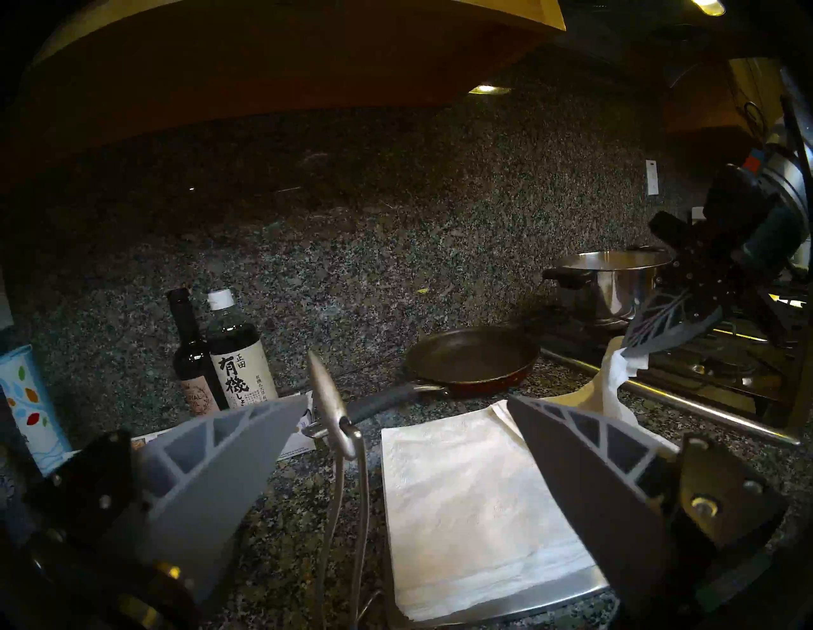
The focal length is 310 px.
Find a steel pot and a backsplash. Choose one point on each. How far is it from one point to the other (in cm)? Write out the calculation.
Steel pot: pixel (605, 287), depth ≈ 47.6 cm
Backsplash: pixel (359, 230), depth ≈ 53.2 cm
Gap in the image plane ≈ 41.6 cm
Depth gap = 53.2 - 47.6 = 5.6 cm
Total distance = √(gap in the image plane² + depth gap²) = √(41.6² + 5.6²) = 42.0 cm
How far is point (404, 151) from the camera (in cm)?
53.6
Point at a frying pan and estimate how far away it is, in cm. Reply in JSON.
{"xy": [487, 359], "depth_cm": 50.3}
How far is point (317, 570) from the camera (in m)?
0.218
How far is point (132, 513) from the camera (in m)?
0.046
